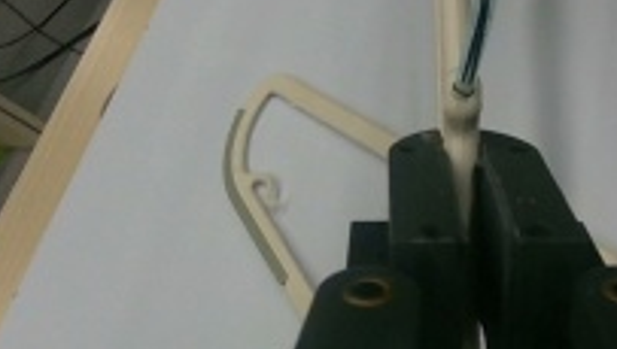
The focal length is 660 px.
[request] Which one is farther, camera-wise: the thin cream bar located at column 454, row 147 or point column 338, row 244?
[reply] point column 338, row 244
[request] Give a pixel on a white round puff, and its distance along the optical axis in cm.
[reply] Not found
